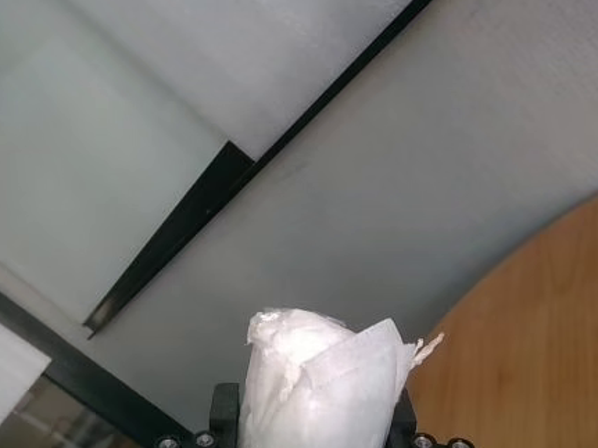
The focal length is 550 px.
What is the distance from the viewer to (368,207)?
2.318 feet

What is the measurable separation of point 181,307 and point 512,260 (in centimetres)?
88.6

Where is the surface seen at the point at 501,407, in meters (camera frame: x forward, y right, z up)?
(0.426, 0.159, -0.144)

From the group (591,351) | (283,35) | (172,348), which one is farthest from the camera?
(172,348)

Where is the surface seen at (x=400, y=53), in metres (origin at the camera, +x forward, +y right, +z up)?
(0.527, 0.094, 0.159)

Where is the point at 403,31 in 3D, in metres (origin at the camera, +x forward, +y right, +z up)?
(0.509, 0.093, 0.173)

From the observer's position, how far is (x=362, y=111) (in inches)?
23.58

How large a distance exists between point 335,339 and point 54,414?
110.79 inches

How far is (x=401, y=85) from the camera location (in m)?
0.551

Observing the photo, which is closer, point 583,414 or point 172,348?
point 583,414

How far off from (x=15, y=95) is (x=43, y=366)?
144.2 centimetres

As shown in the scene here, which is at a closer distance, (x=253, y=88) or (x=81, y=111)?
(x=253, y=88)

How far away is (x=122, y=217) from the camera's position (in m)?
1.085

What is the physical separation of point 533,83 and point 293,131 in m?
0.251

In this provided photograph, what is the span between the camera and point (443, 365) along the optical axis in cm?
52.7

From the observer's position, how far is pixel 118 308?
151.1cm

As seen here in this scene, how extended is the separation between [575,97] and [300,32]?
25.1 centimetres

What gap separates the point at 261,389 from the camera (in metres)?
0.152

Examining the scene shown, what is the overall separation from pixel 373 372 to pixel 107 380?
2269 mm

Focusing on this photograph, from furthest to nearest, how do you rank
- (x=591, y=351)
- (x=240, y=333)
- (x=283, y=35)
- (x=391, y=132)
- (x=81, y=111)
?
(x=240, y=333)
(x=81, y=111)
(x=391, y=132)
(x=283, y=35)
(x=591, y=351)

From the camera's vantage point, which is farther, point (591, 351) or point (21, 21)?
point (21, 21)

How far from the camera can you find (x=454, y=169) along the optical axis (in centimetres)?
59.7

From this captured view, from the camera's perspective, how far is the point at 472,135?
0.555 m
